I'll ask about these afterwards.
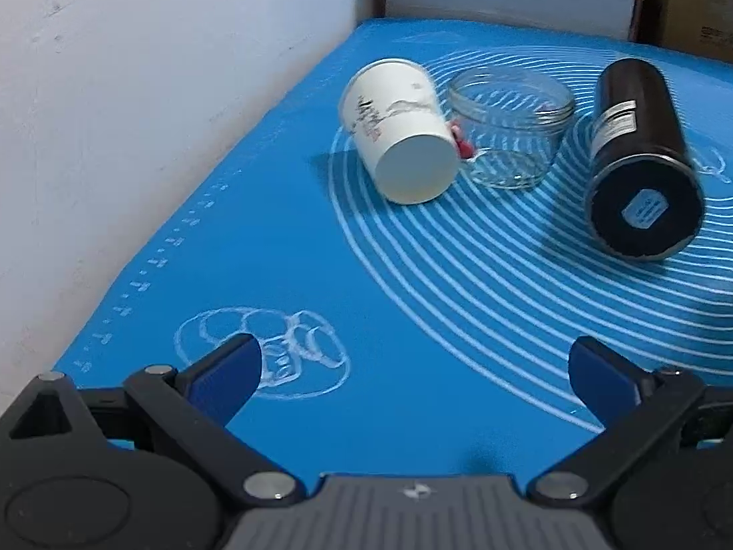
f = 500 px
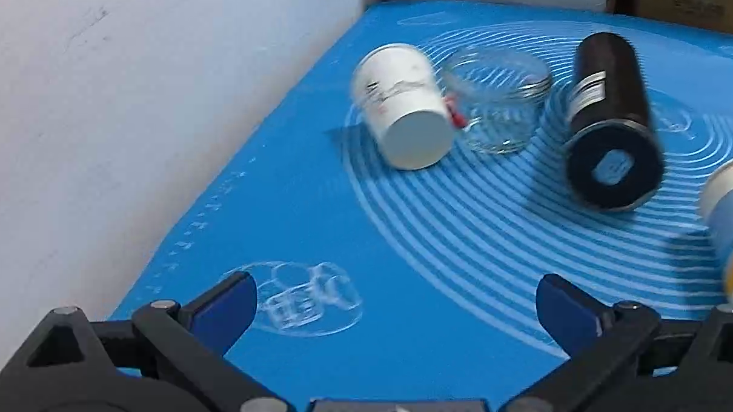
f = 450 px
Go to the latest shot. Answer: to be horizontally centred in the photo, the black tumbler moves left.
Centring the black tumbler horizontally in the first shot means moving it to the left.
